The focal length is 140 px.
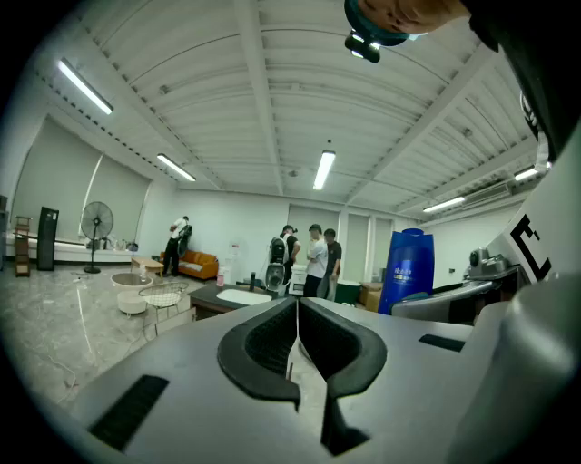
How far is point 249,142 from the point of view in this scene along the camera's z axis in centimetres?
200.9

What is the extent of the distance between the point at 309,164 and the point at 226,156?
1.66m

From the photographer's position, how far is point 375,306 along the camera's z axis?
7.591ft

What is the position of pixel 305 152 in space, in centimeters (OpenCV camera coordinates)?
(20.9, -133.1, 214.9)

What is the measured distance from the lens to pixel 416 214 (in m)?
3.50

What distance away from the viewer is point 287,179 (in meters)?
3.17

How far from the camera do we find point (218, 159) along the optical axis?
2.49 metres

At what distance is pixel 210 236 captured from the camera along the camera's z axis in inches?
142.78

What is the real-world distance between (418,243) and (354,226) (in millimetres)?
4001

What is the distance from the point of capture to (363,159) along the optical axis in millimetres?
2051

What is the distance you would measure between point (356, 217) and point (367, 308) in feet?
8.04

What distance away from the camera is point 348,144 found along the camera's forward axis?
1.80 metres

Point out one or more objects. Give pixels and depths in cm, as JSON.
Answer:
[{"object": "sink", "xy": [243, 296], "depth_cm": 104.2}]

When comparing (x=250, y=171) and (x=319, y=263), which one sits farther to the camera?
(x=250, y=171)

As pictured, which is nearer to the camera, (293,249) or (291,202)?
(293,249)

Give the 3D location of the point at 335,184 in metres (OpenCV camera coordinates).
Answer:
(0.999, -1.097, 3.081)

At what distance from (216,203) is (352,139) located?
3.84 meters

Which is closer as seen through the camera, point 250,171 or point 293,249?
point 293,249
